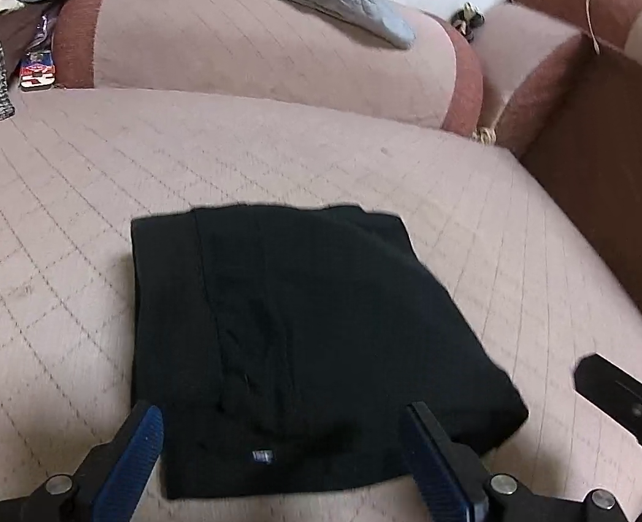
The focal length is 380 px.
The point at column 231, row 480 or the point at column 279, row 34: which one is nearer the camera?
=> the point at column 231, row 480
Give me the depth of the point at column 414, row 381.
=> ~166 millimetres
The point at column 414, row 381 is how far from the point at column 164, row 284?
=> ~126 millimetres
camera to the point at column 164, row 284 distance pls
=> ~165 millimetres
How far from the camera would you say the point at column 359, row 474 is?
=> ~154 millimetres
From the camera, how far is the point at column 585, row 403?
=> ~245 millimetres
